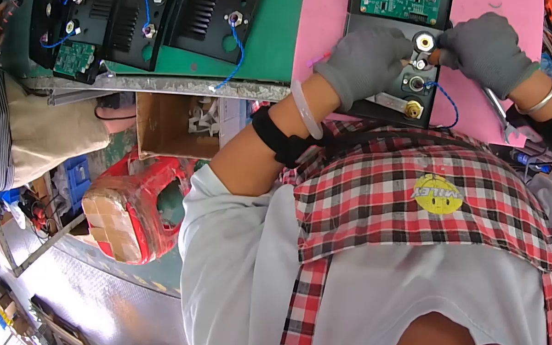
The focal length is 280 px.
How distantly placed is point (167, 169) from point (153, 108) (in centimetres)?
27.2

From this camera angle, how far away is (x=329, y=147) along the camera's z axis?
0.35 meters

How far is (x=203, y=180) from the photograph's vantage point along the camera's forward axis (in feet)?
1.01

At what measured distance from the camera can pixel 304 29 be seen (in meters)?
0.33

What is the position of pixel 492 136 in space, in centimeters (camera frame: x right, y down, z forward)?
(32.0, -4.9, 33.0)

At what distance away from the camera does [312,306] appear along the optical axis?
180mm

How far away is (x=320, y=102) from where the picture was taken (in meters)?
0.28

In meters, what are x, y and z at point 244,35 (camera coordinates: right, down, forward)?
(-0.047, -0.171, 0.331)

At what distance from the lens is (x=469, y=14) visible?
279 mm

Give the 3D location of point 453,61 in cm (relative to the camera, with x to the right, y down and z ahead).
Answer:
(18.9, -12.1, 24.5)

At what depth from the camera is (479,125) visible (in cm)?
32.3

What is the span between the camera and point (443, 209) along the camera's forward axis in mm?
163

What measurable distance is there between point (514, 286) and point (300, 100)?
0.26 metres

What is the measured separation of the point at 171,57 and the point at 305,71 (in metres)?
0.20

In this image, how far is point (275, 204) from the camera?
27.3cm
